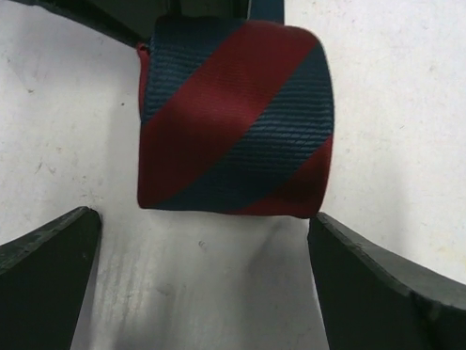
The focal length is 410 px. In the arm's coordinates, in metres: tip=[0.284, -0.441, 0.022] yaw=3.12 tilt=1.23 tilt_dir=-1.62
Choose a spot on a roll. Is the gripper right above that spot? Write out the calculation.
Roll: at (237, 120)
Going straight down, the gripper lands at: (200, 218)
Offset right in the image ≈ 0.007 m
Offset up in the image ≈ 0.012 m
Image right, in the arm's axes = (cos(yaw), sin(yaw)) = (cos(3.12), sin(3.12)) = (-1.000, 0.022)
Image up, in the arm's axes = (-sin(yaw), cos(yaw)) = (-0.022, -1.000)
Move = offset right × image right + offset up × image up = 0.007 × (-1.000, 0.022) + 0.012 × (-0.022, -1.000) = (-0.007, -0.012) m
Goal = tip + move = (0.284, -0.441) + (-0.007, -0.012) = (0.277, -0.453) m
Distance to move = √((-0.007)² + (-0.012)²) = 0.014 m
Lined up (within 0.02 m)? 0.014 < 0.02, so yes
